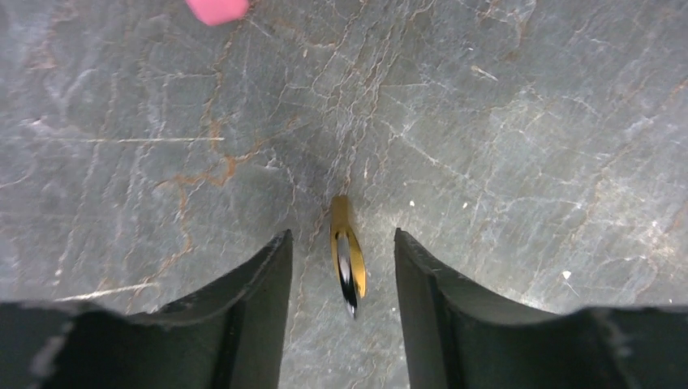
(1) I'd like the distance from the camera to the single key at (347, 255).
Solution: 13.0 centimeters
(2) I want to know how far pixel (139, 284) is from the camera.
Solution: 18.5 centimeters
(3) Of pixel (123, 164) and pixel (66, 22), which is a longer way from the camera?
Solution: pixel (123, 164)
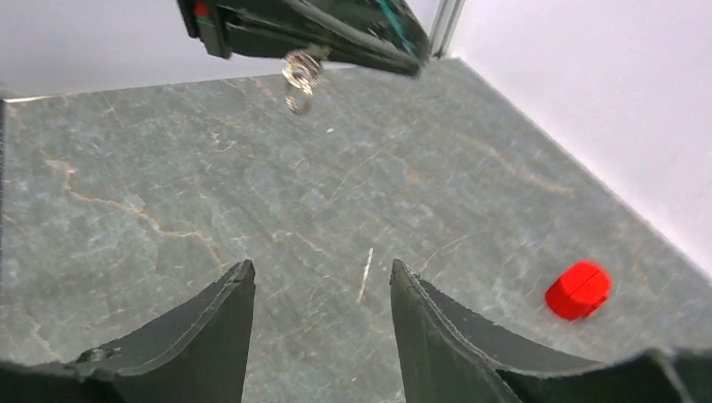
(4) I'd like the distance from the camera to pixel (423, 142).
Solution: 62.0 centimeters
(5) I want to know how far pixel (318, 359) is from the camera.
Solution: 36.8 centimeters
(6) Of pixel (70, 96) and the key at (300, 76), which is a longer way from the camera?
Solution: pixel (70, 96)
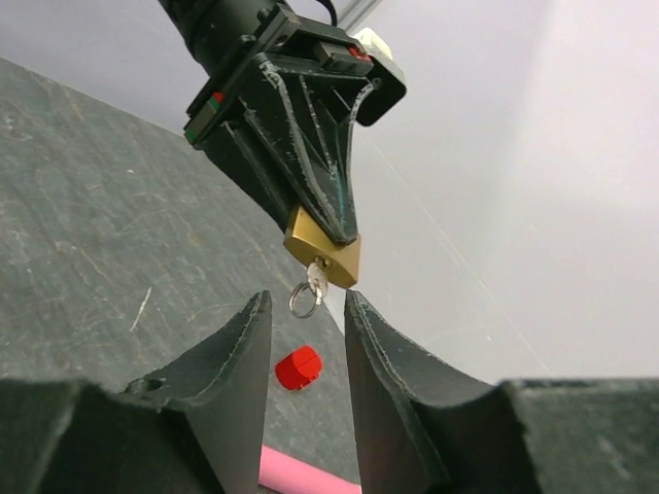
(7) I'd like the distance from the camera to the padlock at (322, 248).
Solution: 18.3 centimeters
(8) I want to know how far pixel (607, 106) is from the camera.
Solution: 63.4 centimeters
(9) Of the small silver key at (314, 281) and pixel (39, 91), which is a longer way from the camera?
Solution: pixel (39, 91)
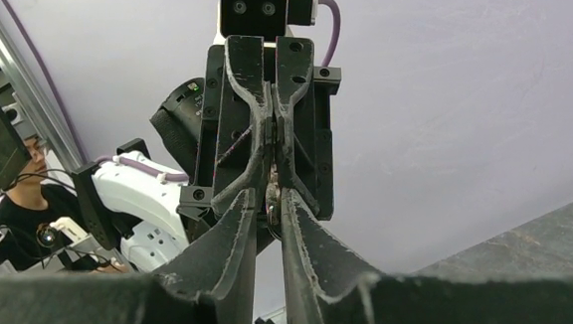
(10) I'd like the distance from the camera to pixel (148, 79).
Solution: 76.4 centimeters
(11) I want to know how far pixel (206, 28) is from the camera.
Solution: 73.7 centimeters
